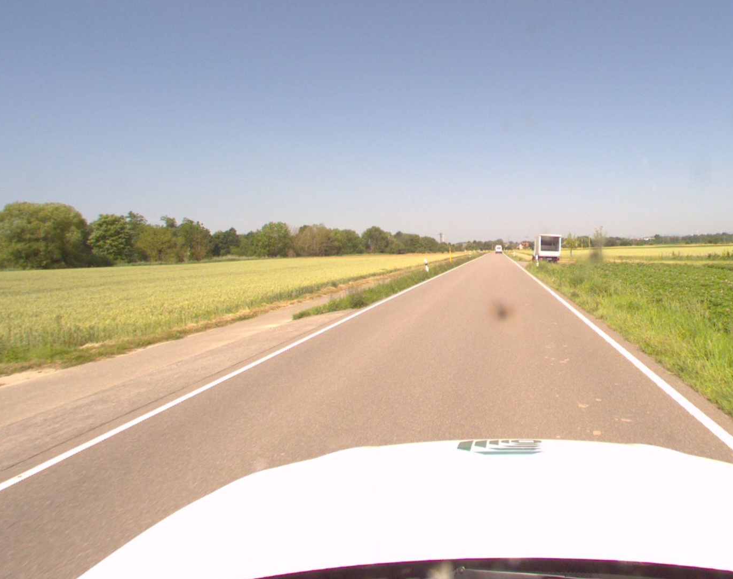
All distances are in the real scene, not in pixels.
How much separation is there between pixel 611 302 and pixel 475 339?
194 inches

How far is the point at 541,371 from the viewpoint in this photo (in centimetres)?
595

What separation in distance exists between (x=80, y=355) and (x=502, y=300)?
932 cm

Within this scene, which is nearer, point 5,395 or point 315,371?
point 315,371

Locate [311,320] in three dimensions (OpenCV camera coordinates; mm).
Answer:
(-1159, 726, 13416)

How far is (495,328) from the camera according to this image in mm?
9278

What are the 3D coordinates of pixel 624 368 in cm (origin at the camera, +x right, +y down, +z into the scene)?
(321, 100, 597)

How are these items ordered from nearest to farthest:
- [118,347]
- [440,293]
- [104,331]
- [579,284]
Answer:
1. [118,347]
2. [104,331]
3. [579,284]
4. [440,293]

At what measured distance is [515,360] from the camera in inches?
263

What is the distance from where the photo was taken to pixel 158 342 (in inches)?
528

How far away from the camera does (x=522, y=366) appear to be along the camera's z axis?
6.46 metres

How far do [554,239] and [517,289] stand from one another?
36.9m

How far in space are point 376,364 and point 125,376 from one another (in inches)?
173

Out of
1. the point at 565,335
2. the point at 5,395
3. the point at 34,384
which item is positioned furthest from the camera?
the point at 34,384

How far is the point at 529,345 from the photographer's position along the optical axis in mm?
7580

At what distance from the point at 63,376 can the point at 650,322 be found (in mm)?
9988

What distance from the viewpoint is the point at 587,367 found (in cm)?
605

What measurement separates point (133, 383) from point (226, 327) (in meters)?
7.01

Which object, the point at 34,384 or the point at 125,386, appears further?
the point at 34,384

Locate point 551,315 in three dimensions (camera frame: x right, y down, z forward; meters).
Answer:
(4.01, 0.59, 10.66)

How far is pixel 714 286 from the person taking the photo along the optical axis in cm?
1588

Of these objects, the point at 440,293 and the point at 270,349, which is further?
the point at 440,293

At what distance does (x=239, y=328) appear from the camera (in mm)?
14813
